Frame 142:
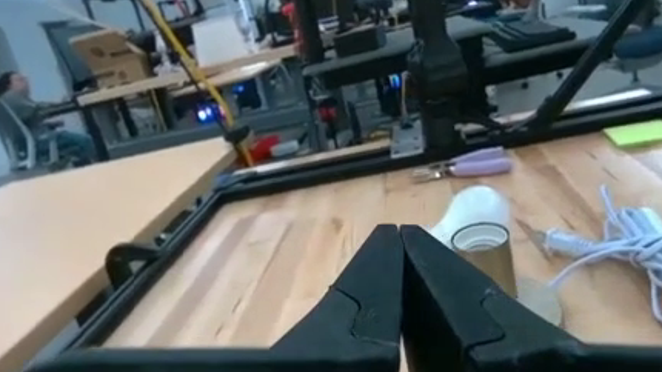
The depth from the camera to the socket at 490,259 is 33 cm.
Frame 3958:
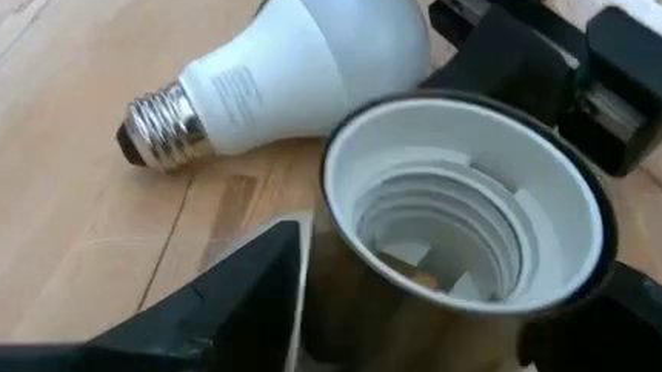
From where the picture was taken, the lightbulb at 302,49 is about 15 cm away.
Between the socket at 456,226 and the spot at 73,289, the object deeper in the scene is the spot at 73,289.
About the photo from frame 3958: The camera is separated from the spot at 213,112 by 16 cm.
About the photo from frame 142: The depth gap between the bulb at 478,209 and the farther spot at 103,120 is 257 cm.
